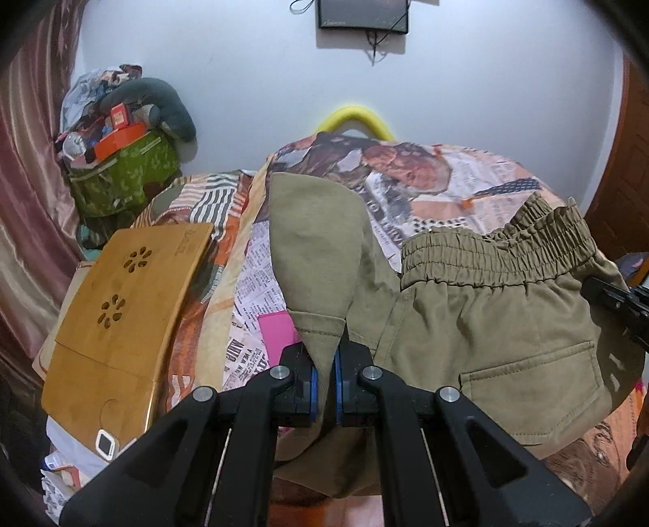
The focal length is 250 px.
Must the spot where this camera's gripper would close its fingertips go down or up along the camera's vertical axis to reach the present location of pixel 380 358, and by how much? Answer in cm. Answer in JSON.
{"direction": "down", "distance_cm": 2.1}

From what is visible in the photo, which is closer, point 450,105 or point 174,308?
point 174,308

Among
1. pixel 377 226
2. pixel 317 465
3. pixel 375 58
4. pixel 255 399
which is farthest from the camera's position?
pixel 375 58

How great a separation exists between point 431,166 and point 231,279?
46.8 centimetres

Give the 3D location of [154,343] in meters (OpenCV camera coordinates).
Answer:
(-0.265, 0.127, 0.306)

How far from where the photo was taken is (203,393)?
0.06 metres

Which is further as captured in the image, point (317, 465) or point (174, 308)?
point (174, 308)

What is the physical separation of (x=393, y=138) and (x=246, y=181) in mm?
863

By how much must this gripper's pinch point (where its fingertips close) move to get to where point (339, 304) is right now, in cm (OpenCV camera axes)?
(0.6, -1.8, -3.4)

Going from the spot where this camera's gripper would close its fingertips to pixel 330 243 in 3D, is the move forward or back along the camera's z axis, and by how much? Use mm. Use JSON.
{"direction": "back", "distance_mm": 27}

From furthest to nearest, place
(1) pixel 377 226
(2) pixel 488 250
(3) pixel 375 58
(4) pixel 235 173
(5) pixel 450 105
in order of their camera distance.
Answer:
(5) pixel 450 105 > (3) pixel 375 58 > (4) pixel 235 173 > (1) pixel 377 226 > (2) pixel 488 250

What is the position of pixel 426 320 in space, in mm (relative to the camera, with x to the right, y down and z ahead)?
(64, 37, 146)

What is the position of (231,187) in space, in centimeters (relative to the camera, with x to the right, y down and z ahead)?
(-27.5, -21.5, 67.2)

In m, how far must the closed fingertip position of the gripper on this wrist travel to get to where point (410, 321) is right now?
0.06

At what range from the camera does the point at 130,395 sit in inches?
9.45

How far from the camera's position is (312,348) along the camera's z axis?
8.7 centimetres

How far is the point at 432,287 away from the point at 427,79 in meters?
1.27

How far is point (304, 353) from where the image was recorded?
0.300 feet

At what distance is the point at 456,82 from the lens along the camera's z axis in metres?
0.90

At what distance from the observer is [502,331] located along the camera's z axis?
0.13 metres

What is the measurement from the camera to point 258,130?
114.7 centimetres

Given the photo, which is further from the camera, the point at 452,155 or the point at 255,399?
the point at 452,155

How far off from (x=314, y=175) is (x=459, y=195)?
0.989ft

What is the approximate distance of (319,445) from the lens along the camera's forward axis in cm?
9.6

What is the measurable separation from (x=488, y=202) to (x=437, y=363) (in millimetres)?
443

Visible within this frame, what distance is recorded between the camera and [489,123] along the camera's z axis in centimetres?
103.5

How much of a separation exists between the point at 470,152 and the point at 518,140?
1126mm
